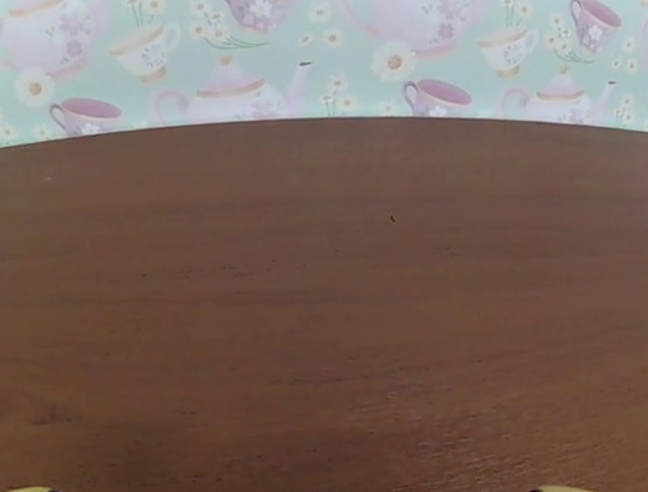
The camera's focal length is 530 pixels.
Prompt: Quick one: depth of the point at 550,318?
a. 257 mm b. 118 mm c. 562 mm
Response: a. 257 mm

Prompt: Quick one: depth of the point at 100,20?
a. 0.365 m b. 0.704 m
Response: a. 0.365 m

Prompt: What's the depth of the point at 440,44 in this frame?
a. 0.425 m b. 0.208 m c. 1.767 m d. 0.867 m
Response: a. 0.425 m

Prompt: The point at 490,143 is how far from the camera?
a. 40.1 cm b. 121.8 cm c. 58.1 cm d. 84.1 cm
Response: a. 40.1 cm

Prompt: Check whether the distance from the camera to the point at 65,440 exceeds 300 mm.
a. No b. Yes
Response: a. No

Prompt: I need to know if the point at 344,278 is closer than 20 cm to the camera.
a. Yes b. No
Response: b. No

